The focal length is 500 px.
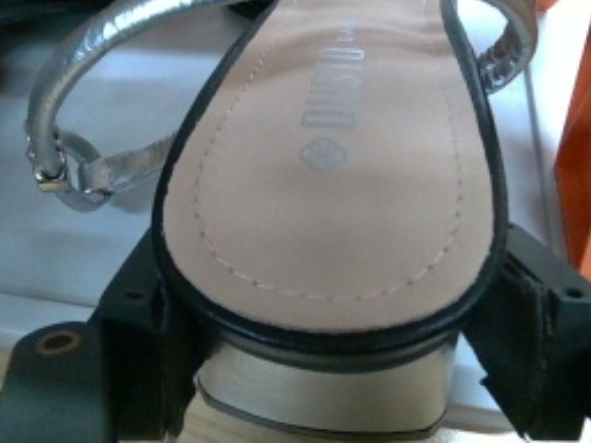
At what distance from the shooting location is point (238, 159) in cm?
8.4

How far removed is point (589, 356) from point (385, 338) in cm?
2.9

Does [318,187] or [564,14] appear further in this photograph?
[564,14]

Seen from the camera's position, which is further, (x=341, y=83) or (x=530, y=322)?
(x=341, y=83)

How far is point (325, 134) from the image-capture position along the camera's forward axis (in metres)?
0.086

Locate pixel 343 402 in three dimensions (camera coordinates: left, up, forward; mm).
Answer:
(-8, -28, 78)

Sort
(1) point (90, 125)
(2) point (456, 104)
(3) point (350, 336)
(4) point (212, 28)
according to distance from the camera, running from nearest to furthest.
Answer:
(3) point (350, 336), (2) point (456, 104), (1) point (90, 125), (4) point (212, 28)

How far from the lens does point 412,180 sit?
0.261ft

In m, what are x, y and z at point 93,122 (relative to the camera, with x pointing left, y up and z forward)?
(0.064, 0.031, 0.157)

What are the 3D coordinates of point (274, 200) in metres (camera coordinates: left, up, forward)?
(0.003, 0.003, 0.078)

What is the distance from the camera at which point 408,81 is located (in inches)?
3.71

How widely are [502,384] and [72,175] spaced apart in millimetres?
89

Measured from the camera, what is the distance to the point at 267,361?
70mm

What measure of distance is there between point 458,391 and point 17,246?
115mm

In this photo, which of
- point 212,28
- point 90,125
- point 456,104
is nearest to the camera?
point 456,104

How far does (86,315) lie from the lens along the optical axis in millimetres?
115

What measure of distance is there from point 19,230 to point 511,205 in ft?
0.438

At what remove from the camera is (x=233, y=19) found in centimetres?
18.2

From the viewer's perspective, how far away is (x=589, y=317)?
6.7 centimetres

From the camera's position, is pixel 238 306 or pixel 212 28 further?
pixel 212 28

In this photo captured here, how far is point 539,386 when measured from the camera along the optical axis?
2.78 inches

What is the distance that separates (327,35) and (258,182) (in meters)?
0.043
